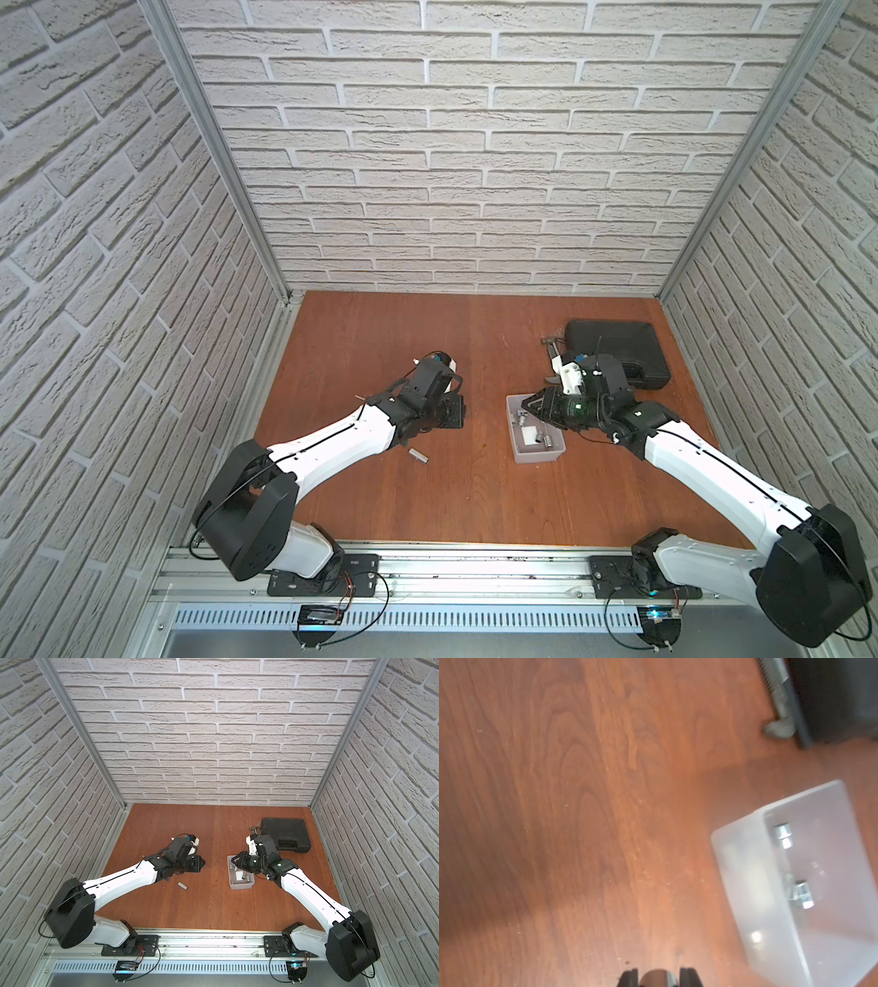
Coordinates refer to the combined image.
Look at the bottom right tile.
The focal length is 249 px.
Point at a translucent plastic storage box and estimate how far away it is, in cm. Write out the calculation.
Location: (745, 884)
Edges: (737, 927), (875, 884)
Apparent size = √((875 − 737)² + (927 − 884)²) = 145 px
Physical size ≈ 12.4 cm
Depth = focal length × physical size / apparent size = 249 × 12.4 / 145 = 21.3 cm
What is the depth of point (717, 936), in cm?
23.2
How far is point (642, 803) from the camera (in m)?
0.219
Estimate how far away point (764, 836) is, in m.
0.175
